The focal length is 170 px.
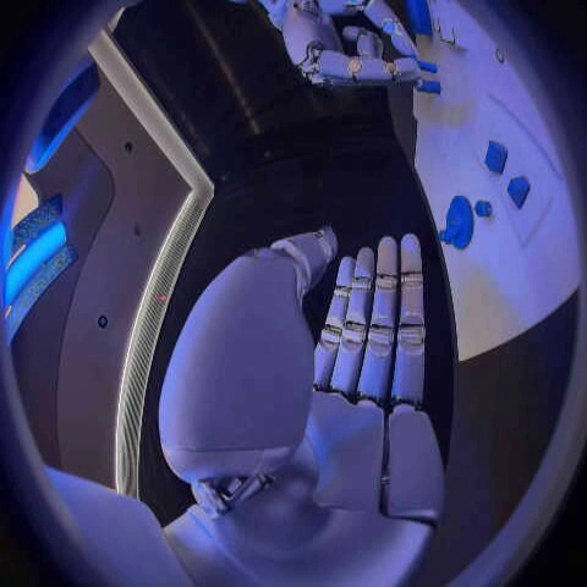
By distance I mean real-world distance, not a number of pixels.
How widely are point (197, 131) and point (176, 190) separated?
24.29 inches

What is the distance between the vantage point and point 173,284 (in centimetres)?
135.3

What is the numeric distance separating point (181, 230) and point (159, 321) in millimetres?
743

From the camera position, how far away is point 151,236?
1154 millimetres

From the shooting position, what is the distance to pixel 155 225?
1180 mm

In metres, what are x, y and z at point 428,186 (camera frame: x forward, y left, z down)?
(0.242, -0.271, -0.174)

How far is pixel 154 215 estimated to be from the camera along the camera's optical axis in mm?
1156

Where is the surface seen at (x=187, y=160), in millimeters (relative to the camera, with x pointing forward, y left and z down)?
(1348, 1165, -1154)

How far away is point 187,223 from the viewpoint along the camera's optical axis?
1.421 meters

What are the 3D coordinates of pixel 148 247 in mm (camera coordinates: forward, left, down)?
(1145, 1351, -339)

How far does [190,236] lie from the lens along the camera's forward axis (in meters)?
1.452

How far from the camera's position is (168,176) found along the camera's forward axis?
1.196 m

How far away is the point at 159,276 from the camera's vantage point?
4.102 ft

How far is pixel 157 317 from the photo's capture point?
4.056 feet
